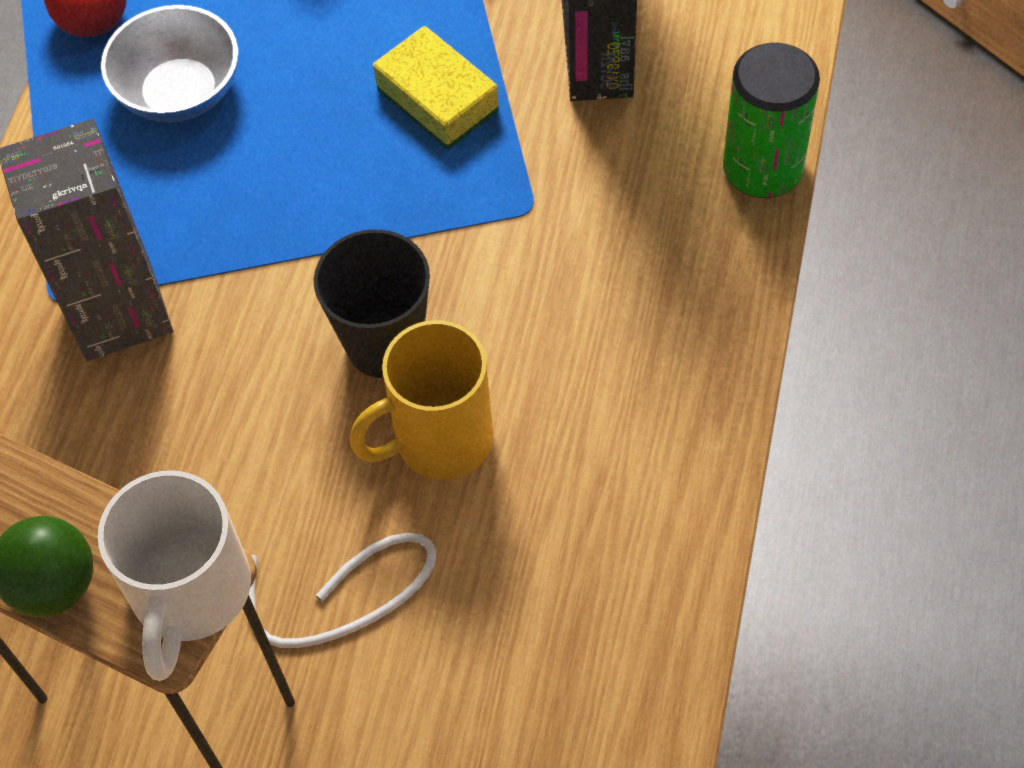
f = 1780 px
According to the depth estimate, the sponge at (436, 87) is 1.5 metres from the camera.
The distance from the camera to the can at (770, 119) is 1.4 metres.
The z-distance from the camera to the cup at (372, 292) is 1.4 metres.
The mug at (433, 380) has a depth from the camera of 1.3 metres.
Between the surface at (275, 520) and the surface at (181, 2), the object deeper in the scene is the surface at (181, 2).
